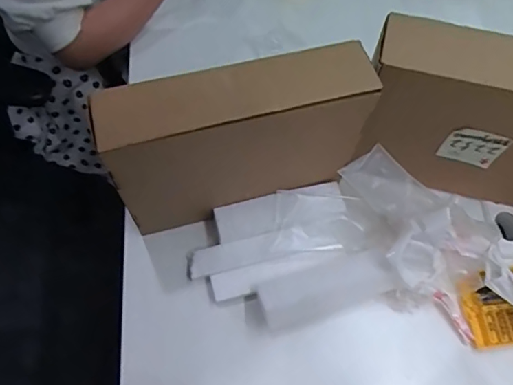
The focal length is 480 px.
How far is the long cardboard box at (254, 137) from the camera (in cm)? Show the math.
Edge pixels: (96, 148), (380, 91)
Real size ≈ 39.9 cm
Apparent size = sqrt((380 - 96)^2 + (148 - 91)^2) = 290 px
Depth = focal length * real size / apparent size = 480 * 39.9 / 290 = 66.0 cm
